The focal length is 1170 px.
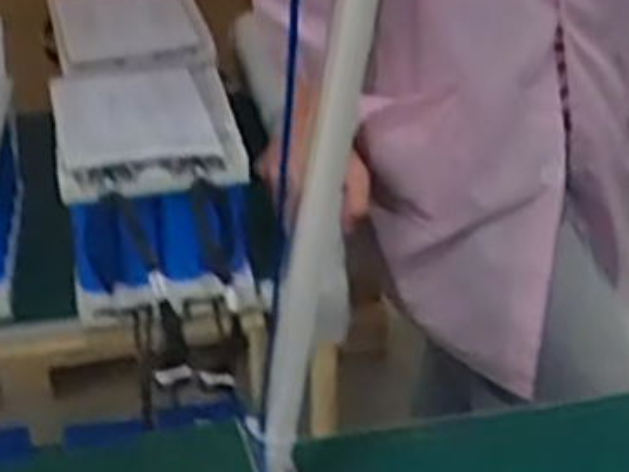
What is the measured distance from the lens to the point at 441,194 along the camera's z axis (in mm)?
1102

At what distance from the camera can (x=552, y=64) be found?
3.540 feet

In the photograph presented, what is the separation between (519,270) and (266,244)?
9.54 inches

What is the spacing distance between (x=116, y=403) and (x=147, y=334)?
906 millimetres

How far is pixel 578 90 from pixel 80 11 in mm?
546

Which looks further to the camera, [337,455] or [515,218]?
[515,218]

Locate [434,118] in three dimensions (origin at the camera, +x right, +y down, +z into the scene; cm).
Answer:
(10.5, -10.4, 105.2)

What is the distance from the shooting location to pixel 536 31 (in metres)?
1.064

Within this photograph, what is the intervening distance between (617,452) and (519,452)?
0.085 metres

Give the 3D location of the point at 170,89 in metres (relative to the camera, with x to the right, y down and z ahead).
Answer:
(-0.144, -0.146, 1.165)

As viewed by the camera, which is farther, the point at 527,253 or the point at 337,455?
the point at 527,253

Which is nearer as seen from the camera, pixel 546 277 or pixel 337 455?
pixel 337 455

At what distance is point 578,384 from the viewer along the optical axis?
3.786 ft

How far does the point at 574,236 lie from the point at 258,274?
31.4cm

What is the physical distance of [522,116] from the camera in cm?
107.9

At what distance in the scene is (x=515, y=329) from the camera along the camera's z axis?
1136 millimetres

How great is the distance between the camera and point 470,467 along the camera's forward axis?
1.036 metres

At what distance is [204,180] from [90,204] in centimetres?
10.4

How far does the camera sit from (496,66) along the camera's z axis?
1.044m

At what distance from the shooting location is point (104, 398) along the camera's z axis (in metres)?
1.976

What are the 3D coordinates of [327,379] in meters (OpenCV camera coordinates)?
(0.013, 0.147, 1.206)
